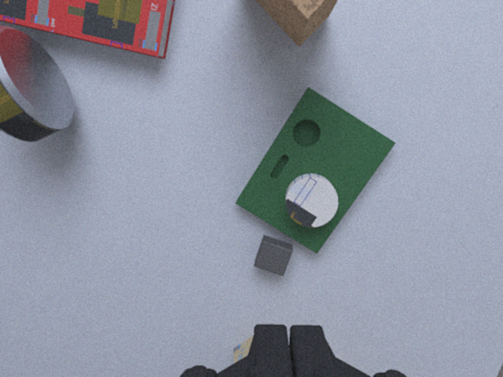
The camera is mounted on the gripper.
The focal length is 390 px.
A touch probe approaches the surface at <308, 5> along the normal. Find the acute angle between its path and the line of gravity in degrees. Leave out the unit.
0
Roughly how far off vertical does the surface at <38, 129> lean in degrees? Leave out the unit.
24
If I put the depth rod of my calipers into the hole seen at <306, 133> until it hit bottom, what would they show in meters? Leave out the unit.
0.010
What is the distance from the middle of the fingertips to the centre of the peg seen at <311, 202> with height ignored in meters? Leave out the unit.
0.027
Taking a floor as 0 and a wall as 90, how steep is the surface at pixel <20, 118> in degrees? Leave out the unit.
43
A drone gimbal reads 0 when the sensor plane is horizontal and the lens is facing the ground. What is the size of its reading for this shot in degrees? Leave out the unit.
13
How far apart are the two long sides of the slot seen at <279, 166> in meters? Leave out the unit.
0.007
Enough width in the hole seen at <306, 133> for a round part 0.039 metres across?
No
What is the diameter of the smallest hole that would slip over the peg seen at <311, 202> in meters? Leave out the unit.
0.044
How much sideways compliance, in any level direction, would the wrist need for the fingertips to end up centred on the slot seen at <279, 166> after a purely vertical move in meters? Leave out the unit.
0.015
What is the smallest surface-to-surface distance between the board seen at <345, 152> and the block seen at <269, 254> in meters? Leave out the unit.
0.008
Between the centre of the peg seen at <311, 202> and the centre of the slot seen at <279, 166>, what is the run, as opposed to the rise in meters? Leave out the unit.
0.039
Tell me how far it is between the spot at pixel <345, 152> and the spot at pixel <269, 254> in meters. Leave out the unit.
0.111
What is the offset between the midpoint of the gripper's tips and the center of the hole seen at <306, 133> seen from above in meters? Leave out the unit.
0.048
